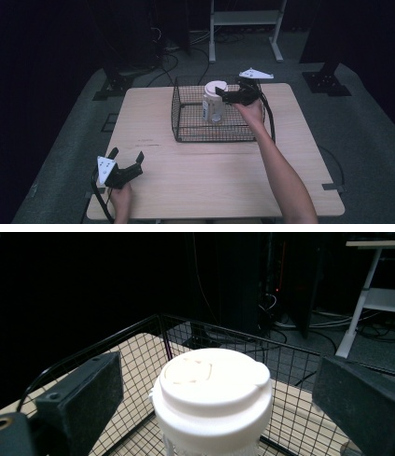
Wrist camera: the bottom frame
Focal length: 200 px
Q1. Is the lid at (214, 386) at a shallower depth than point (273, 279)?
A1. Yes

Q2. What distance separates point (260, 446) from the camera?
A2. About 27.6 centimetres

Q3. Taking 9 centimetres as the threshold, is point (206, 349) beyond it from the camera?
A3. Yes

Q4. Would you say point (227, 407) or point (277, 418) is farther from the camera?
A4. Point (277, 418)

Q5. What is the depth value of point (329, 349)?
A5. About 147.3 centimetres

